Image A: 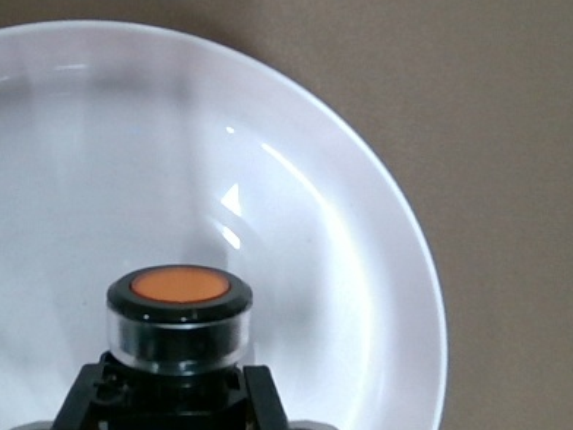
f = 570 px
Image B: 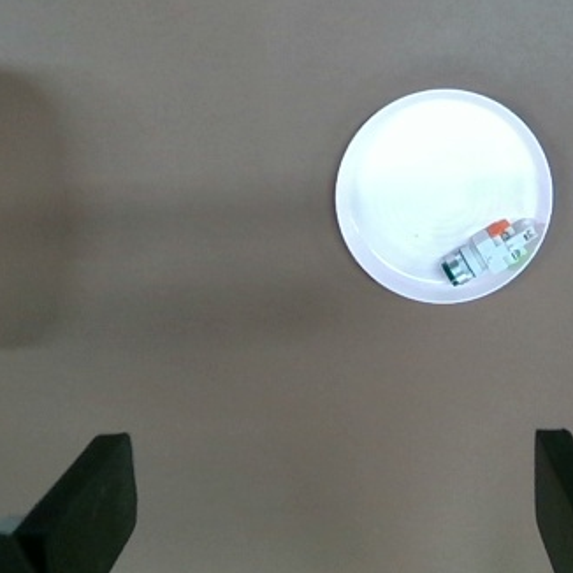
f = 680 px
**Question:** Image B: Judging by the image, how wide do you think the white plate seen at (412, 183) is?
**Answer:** 18.6 cm

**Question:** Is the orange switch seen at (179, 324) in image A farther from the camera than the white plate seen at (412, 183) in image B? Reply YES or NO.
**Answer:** NO

